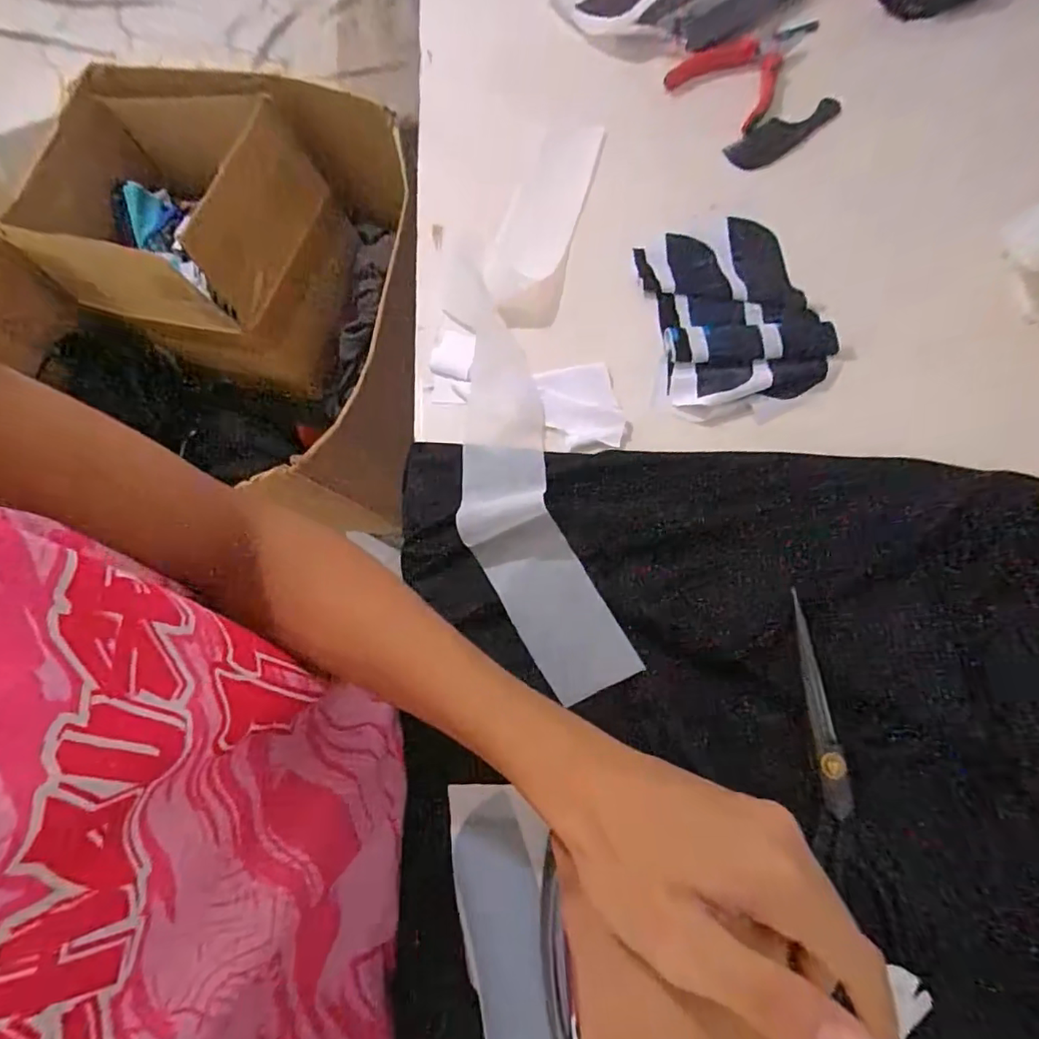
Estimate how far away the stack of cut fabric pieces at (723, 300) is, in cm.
50.7
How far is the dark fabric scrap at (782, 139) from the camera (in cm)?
60.6
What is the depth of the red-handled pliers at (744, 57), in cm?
62.4
